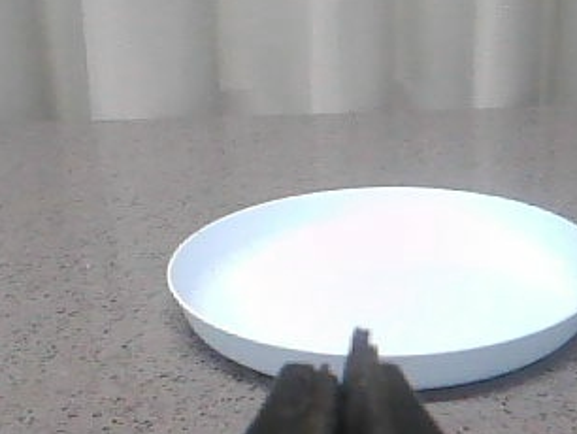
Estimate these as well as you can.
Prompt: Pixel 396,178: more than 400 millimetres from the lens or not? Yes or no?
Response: Yes.

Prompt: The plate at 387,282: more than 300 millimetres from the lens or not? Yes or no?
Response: Yes.

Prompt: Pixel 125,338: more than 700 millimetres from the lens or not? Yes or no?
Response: No.

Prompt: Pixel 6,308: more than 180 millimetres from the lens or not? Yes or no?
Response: Yes.

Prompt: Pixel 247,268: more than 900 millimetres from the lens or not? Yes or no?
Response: No.

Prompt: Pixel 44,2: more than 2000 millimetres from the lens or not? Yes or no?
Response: No.

